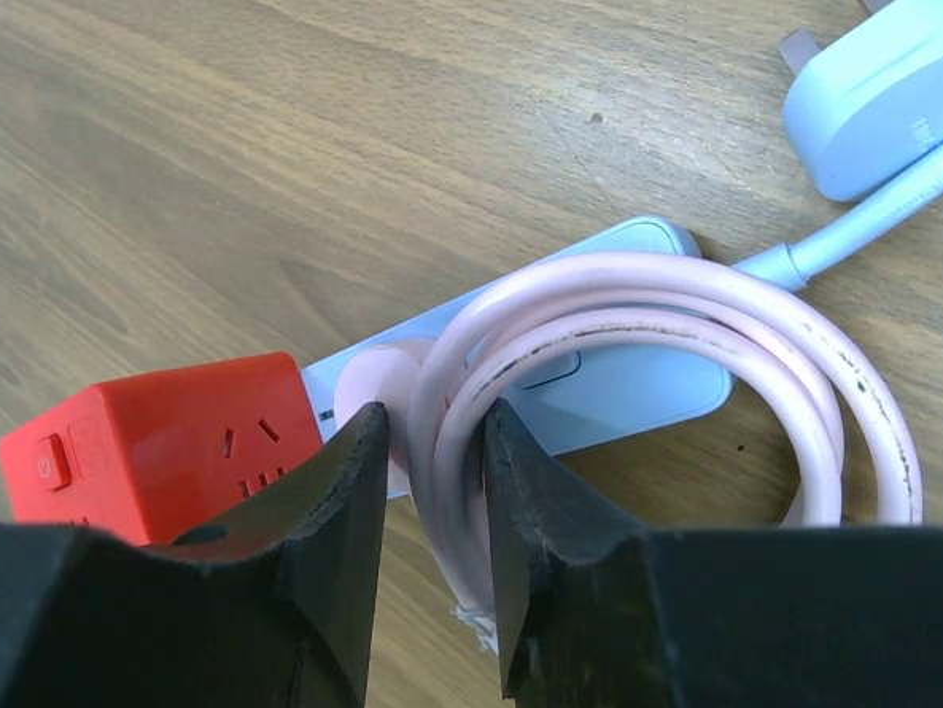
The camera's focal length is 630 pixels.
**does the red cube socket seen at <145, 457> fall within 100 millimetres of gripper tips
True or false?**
true

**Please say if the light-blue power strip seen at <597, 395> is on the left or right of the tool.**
right

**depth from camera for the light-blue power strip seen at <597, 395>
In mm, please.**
143

